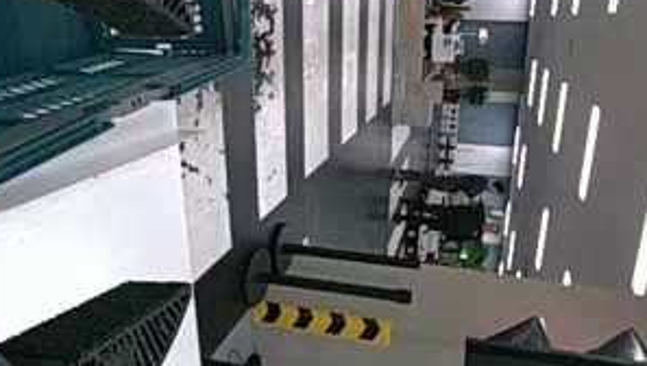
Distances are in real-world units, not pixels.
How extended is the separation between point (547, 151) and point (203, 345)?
8058 mm

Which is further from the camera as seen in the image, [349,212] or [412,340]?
[349,212]

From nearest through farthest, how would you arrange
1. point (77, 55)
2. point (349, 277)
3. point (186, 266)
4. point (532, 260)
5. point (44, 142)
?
point (44, 142) → point (77, 55) → point (186, 266) → point (349, 277) → point (532, 260)

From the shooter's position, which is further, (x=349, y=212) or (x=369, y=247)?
(x=369, y=247)

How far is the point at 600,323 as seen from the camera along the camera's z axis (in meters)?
2.526

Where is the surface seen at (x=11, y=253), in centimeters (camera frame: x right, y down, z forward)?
(-26.0, 5.9, 42.2)

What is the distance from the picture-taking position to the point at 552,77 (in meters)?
8.857

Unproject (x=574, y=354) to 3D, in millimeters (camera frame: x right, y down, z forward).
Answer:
(885, 605, 1618)

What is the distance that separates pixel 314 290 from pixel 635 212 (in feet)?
10.480

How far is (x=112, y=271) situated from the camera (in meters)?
0.538

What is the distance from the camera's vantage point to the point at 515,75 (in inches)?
464.51

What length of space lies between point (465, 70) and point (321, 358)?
10929 millimetres

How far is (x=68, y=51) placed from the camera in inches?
17.55

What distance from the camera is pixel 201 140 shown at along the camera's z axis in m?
2.046

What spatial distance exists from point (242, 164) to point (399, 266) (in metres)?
1.151

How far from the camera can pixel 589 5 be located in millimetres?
6412

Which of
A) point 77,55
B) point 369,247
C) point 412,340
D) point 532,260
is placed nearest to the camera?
point 77,55

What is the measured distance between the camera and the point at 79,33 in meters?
0.457

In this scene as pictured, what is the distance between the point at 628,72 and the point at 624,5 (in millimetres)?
933

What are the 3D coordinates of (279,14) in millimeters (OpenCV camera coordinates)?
(-241, -958, 2657)

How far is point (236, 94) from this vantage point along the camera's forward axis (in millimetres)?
2300

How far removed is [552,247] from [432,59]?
157.46 inches
